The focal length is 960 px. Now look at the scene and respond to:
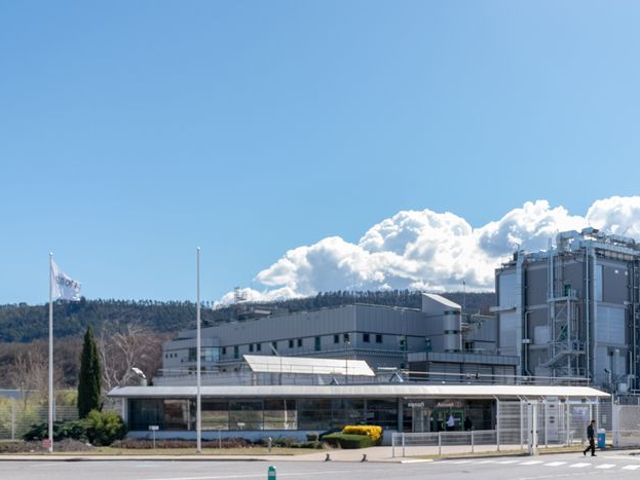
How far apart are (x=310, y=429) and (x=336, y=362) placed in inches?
485

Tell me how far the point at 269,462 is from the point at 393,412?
15107 millimetres

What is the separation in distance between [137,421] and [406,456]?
21500mm

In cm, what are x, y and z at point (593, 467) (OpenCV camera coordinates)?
(1034, 859, 3605)

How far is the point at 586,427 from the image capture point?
54861mm

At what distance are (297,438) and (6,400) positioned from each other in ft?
76.6

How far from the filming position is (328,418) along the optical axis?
5550 cm

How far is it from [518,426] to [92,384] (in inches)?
994

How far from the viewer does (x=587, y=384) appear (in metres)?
77.0

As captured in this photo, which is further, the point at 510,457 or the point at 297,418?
the point at 297,418

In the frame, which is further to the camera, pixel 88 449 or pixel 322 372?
pixel 322 372

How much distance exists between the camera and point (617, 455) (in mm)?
44006

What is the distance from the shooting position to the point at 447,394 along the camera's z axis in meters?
54.8

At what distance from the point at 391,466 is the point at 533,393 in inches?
925

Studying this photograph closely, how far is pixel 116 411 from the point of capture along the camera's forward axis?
60.3 m

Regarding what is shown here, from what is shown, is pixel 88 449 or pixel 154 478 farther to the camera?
pixel 88 449

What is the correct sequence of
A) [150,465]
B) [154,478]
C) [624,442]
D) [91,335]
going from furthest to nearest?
[91,335] > [624,442] > [150,465] > [154,478]

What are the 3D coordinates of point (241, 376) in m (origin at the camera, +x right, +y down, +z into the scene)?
(-5.10, 8.93, 62.57)

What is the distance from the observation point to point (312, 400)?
55.8m

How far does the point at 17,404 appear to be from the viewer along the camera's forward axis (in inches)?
2440

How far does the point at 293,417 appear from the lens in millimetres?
55807

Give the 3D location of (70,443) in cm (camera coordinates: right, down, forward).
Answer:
(-1341, 1093, 5156)

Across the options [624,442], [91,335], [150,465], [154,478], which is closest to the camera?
[154,478]
